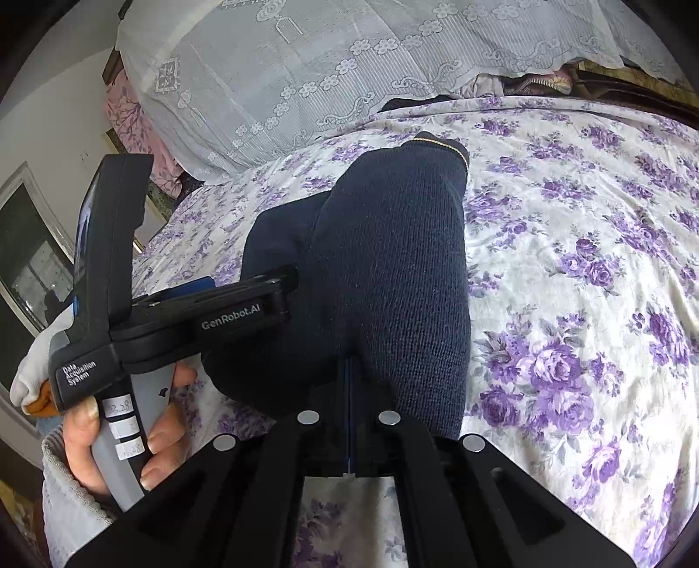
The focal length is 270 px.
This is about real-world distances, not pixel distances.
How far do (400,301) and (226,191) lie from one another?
2.607 feet

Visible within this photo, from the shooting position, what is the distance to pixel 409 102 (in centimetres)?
48.1

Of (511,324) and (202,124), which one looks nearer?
(511,324)

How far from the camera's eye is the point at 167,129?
2.304ft

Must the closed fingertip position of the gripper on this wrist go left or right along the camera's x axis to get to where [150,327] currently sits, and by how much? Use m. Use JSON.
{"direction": "left", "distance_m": 0.075}

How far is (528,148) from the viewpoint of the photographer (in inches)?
9.16

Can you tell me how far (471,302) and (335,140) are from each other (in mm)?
463

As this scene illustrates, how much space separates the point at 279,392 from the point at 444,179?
6.10 inches

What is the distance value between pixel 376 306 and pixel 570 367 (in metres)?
0.10

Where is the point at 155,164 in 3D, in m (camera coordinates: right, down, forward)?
(-1.060, -0.716, 1.032)

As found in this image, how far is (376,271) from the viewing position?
0.12m

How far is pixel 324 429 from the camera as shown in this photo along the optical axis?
0.250ft

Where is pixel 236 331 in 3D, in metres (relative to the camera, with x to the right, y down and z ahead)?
(-0.050, 0.015, 0.109)

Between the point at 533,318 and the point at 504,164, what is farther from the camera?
the point at 504,164

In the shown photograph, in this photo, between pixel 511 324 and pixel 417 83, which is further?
pixel 417 83

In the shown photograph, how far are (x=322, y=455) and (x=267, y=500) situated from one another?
0.03 m

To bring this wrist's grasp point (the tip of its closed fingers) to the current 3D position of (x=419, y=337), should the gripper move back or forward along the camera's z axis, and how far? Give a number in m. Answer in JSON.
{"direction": "back", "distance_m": 0.024}

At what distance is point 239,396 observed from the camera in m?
0.14

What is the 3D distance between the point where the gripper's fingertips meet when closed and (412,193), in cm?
9.8

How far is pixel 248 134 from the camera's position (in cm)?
67.6

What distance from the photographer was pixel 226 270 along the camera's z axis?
11.26 inches

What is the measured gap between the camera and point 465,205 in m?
0.22

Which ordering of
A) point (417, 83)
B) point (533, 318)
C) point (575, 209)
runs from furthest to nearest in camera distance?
point (417, 83) > point (575, 209) > point (533, 318)

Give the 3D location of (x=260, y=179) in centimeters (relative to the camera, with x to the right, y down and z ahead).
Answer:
(-21.0, -26.9, 54.8)

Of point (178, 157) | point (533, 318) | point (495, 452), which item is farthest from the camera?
point (178, 157)

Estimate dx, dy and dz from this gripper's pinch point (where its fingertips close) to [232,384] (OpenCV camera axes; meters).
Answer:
(-0.073, 0.015, 0.014)

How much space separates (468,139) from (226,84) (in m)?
0.71
